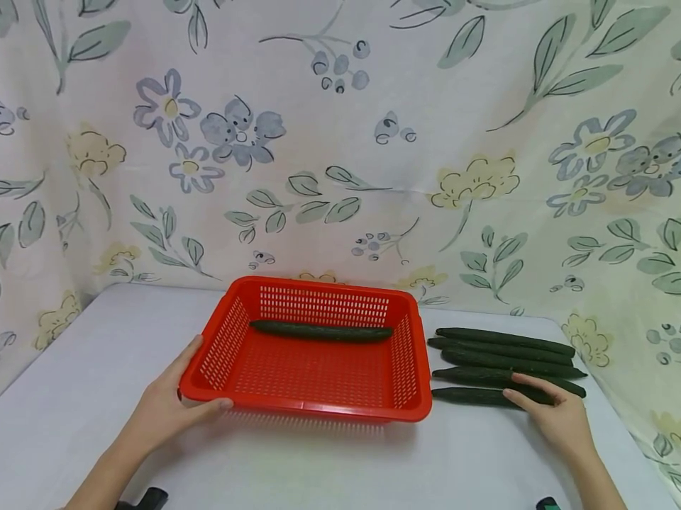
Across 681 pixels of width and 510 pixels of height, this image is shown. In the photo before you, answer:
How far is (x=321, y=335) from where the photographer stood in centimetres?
62.9

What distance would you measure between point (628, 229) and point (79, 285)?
1.035m

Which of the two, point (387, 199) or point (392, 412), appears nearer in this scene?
point (392, 412)

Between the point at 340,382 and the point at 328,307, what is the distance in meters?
0.155

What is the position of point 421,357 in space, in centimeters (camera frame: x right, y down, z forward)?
(12.5, 17.6, 51.1)

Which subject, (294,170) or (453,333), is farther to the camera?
(453,333)

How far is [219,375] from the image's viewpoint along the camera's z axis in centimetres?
53.1

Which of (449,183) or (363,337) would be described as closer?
(449,183)

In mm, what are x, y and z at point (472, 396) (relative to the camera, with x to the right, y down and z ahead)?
(220, 262, 550)

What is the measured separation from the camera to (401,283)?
686 mm

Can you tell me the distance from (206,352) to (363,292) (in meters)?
0.293

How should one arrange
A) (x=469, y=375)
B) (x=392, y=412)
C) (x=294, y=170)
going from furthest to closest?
(x=469, y=375) → (x=294, y=170) → (x=392, y=412)

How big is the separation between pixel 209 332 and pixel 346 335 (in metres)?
0.243

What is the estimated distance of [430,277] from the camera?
26.51 inches

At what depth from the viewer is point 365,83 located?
1.446ft

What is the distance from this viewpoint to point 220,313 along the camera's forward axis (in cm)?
55.7

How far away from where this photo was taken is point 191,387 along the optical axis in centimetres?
44.6

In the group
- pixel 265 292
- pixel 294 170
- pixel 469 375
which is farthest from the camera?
pixel 265 292

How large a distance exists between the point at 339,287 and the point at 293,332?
0.420ft

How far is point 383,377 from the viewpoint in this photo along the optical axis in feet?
1.941

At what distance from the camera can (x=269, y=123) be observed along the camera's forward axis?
461 mm

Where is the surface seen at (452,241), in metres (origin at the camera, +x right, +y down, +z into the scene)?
(0.204, -0.028, 0.601)

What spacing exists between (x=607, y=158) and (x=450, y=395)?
1.590ft
